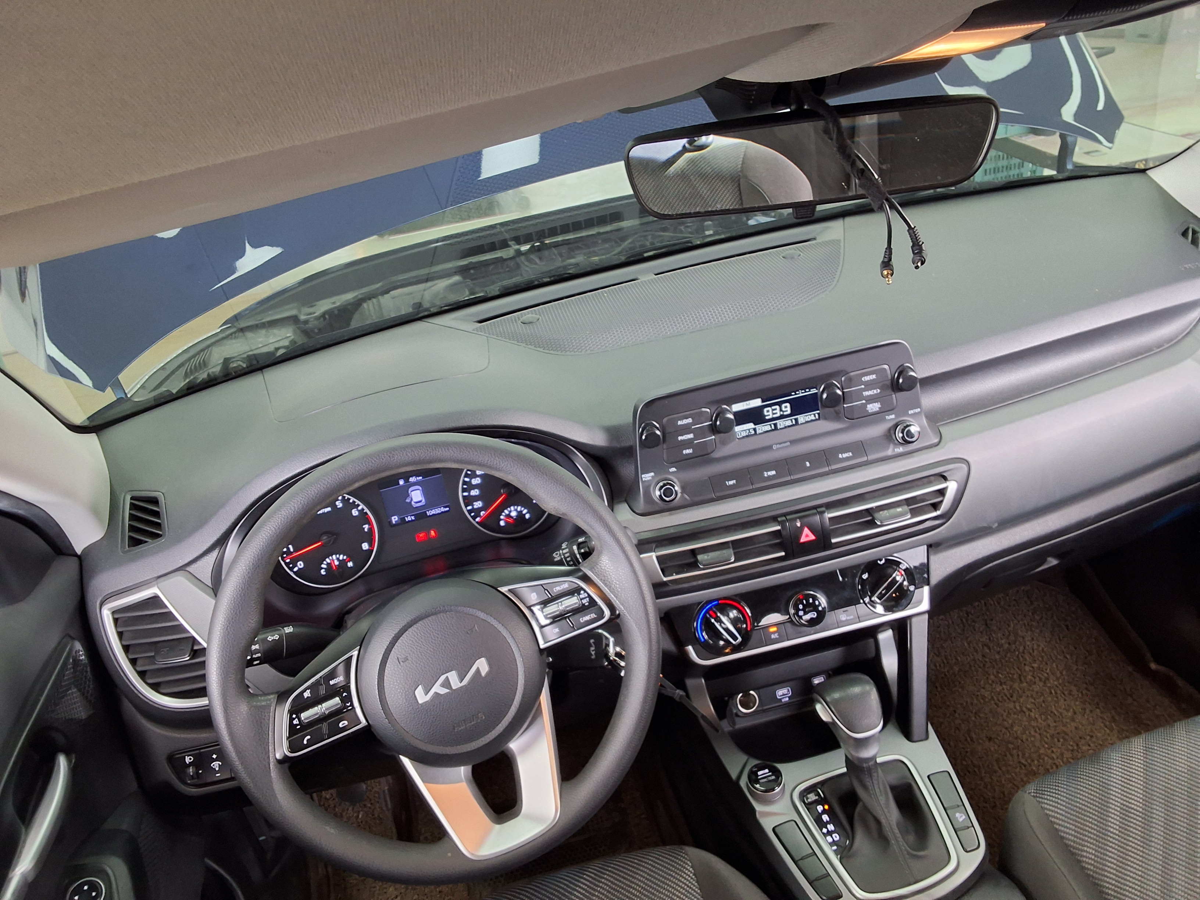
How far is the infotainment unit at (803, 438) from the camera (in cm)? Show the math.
Edge pixels: (636, 461), (921, 393)
Real size ~ 28.7 cm
Apparent size = sqrt((921 - 636)**2 + (461 - 393)**2) = 293 px
Focal length ~ 970 px
Distance from the camera = focal length * real size / apparent size = 970 * 28.7 / 293 = 95.0 cm
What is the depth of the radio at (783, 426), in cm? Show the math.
Edge pixels: (627, 501), (937, 428)
Real size ~ 31.1 cm
Apparent size = sqrt((937 - 627)**2 + (501 - 428)**2) = 318 px
Distance from the camera = focal length * real size / apparent size = 970 * 31.1 / 318 = 94.9 cm
